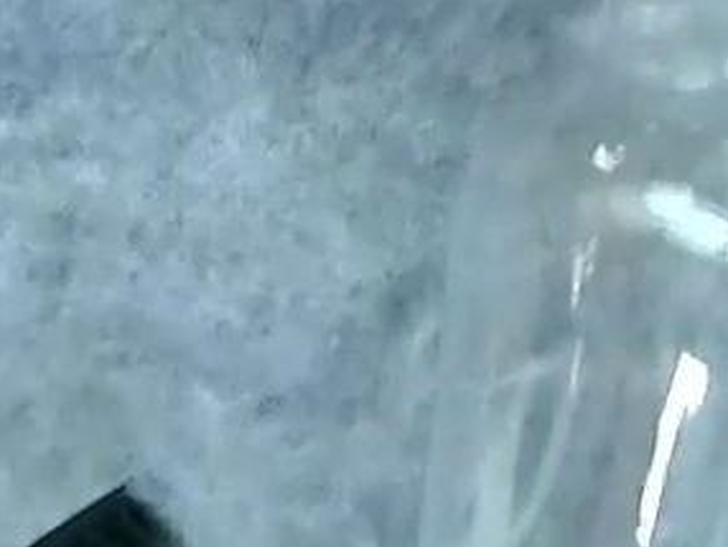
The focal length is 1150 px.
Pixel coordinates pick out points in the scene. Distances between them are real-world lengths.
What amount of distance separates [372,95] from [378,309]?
0.097 feet

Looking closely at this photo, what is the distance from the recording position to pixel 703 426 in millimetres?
163

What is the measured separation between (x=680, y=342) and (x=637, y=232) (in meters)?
0.017

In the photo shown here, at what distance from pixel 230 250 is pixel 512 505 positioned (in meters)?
0.057

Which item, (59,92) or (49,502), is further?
(49,502)

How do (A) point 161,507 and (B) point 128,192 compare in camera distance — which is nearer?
(B) point 128,192

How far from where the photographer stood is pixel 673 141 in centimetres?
14.5

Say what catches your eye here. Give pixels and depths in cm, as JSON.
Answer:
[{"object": "capless bottle", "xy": [596, 451], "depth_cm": 16.5}]

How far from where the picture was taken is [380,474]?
16.8 cm

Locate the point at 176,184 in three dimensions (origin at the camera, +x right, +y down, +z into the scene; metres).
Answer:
(-0.024, -0.012, 0.148)

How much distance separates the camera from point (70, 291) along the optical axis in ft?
0.509

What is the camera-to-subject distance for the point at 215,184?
5.84 inches

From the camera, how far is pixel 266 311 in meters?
0.156

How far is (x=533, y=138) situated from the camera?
0.145 meters

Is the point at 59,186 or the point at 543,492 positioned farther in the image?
the point at 543,492

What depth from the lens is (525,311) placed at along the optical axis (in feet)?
0.510

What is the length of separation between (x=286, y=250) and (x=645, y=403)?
0.054 meters

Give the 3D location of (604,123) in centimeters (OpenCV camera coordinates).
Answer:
(2.9, -1.8, 14.4)
